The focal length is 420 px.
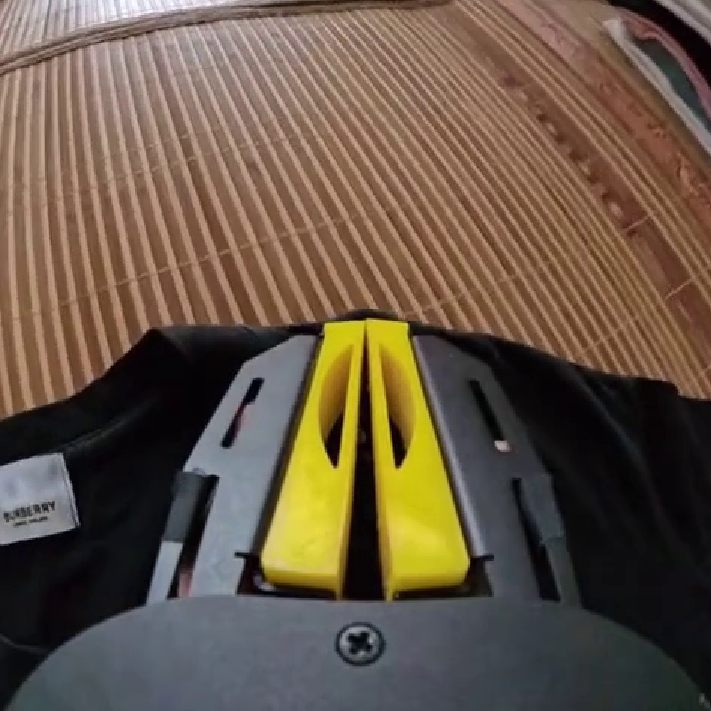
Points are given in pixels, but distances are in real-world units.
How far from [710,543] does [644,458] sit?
101 mm

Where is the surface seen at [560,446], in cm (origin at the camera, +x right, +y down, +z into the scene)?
(12.8, 5.8, 24.6)

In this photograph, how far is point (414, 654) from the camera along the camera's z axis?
1.87 inches

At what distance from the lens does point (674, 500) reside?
0.812ft

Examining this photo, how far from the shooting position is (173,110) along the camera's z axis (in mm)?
291

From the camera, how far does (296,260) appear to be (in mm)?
271

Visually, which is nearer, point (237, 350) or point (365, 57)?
point (237, 350)

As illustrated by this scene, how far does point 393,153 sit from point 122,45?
0.975 feet

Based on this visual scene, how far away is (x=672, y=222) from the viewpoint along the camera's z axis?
1.113 feet

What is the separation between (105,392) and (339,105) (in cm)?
29.3

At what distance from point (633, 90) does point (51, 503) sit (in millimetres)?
683

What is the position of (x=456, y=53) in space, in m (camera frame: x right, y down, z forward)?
(0.115, -0.342, 0.397)

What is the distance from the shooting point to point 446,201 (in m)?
0.32

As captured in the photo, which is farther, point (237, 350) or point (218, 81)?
point (218, 81)

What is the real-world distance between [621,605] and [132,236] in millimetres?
400

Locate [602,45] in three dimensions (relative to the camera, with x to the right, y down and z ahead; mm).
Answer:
(338, -415, 418)

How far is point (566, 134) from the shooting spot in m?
0.37

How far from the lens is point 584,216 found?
34.5cm

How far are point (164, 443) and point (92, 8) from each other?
1.664ft

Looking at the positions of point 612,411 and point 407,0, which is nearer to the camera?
point 612,411

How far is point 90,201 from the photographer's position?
0.822 feet
